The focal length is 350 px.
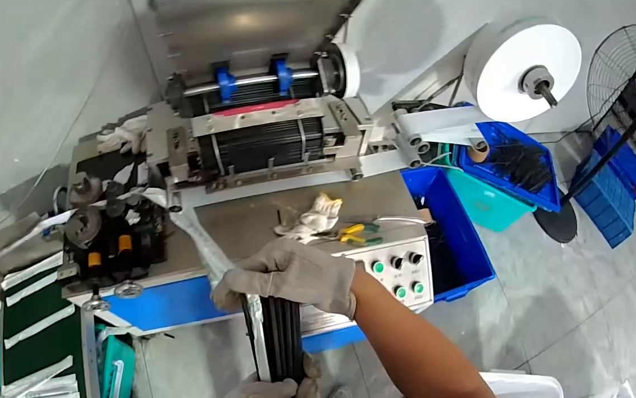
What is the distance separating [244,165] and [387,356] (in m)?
0.519

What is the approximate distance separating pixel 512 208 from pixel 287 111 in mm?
1245

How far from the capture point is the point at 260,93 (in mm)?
662

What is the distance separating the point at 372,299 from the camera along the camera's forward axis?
0.314 metres

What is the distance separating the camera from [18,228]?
0.659 metres

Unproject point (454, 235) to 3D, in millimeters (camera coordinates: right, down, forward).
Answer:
(586, 127, 1394)

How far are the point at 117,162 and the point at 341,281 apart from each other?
809mm

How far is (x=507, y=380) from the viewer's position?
2.477 feet

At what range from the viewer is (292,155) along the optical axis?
2.448ft

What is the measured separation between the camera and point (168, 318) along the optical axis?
47.50 inches

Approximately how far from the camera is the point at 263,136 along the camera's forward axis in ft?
2.295

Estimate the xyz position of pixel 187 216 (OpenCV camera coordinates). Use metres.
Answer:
(-0.299, 0.034, 0.758)

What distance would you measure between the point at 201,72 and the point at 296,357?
1.756 ft

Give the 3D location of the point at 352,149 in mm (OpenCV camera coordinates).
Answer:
(80, -114, 791)

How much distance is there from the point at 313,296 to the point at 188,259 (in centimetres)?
53.0

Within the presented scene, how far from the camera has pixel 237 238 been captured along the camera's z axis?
775mm

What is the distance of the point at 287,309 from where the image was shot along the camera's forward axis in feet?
1.086

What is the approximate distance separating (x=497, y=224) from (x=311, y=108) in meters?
1.238
